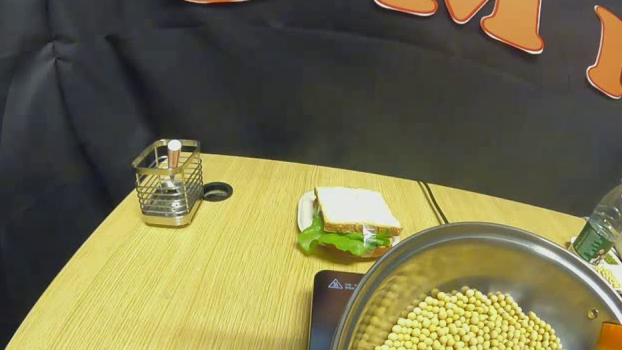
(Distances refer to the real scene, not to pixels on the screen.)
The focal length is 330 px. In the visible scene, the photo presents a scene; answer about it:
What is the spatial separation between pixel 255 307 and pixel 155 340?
0.380 ft

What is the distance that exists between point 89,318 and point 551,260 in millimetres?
463

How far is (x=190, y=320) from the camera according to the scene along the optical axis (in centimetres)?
28.0

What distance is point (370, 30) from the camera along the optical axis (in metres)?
0.550

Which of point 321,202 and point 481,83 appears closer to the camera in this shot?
point 321,202

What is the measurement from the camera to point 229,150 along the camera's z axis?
0.725 meters

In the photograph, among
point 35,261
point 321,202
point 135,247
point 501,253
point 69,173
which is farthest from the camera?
point 69,173

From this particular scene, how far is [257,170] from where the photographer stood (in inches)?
23.85

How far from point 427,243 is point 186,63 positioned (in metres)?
0.625

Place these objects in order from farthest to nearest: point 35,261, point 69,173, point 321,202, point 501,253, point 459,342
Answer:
point 69,173, point 35,261, point 321,202, point 501,253, point 459,342

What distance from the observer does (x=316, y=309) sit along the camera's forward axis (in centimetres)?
26.3

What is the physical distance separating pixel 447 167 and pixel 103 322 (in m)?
0.719

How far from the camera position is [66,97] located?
557 millimetres

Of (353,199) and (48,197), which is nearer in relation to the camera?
(353,199)

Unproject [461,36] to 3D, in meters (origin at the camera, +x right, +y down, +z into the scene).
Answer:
(0.297, -0.329, 0.531)

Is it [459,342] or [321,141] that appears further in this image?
[321,141]

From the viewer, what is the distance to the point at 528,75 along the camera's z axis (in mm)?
548

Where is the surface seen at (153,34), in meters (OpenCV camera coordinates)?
(-0.323, -0.368, 0.574)

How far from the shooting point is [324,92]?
2.069ft

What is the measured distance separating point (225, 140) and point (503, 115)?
62.7 cm

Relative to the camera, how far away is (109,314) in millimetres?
264

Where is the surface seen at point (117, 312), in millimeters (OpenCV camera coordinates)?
(-212, 160, 270)

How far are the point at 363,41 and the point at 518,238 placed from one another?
0.494 m
